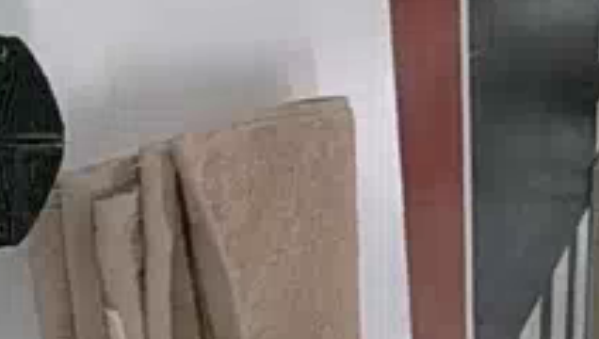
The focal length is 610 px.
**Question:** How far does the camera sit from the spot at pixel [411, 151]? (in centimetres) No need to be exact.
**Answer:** around 254 centimetres

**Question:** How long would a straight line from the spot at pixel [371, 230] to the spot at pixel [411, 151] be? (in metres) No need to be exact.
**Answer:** around 2.09 metres

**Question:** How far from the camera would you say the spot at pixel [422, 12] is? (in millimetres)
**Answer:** around 2496 millimetres

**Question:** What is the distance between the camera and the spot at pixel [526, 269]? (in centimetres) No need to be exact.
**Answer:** around 445 centimetres

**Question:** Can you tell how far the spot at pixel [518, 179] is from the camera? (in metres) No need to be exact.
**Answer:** around 4.03 metres

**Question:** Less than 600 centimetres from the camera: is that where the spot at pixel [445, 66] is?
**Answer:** yes

